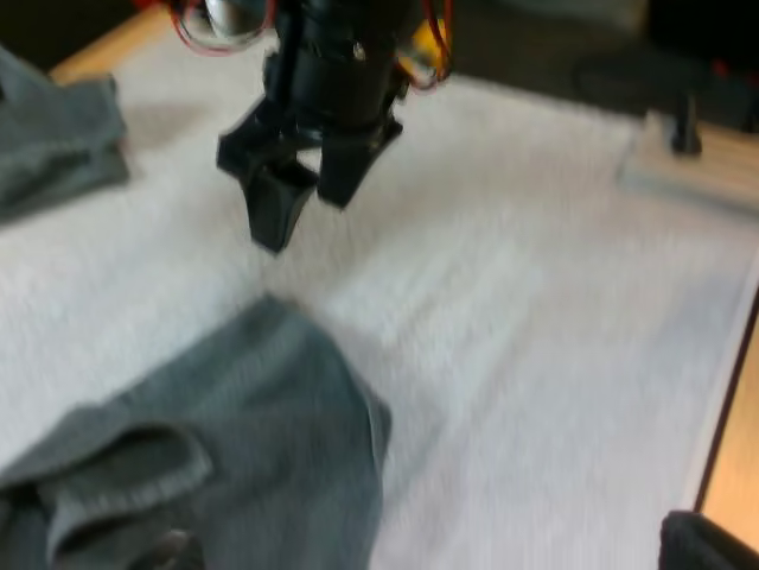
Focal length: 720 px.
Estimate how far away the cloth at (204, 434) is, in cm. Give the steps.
True size ≈ 17.7 cm
Opposite edges: (49, 434), (388, 434)
Apparent size = 388 - 49 = 339 px
Distance = focal length * true size / apparent size = 720 * 17.7 / 339 = 37.6 cm
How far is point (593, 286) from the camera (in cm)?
45.4
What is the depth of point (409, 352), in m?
0.423
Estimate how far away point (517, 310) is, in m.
0.442
